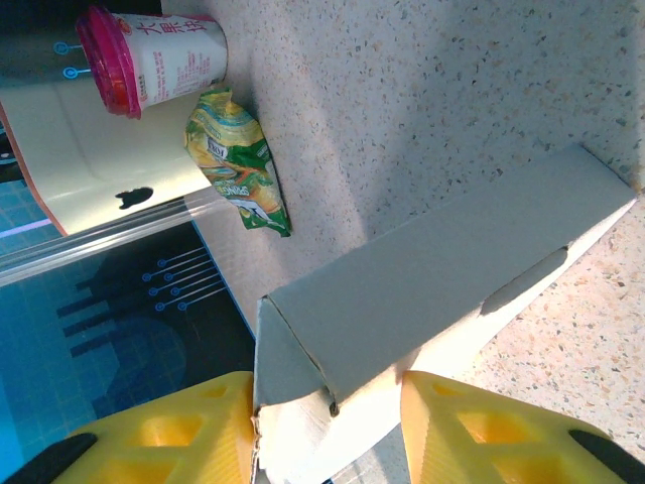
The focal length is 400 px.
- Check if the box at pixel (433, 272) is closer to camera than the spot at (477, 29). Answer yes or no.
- Yes
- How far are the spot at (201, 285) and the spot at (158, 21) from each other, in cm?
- ~58.5 centimetres
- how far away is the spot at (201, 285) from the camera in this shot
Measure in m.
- ~0.841 metres
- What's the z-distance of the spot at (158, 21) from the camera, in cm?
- ~34.1 centimetres
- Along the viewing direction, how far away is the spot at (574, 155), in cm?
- ~13.9 centimetres
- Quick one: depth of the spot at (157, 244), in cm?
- ~86.5 centimetres
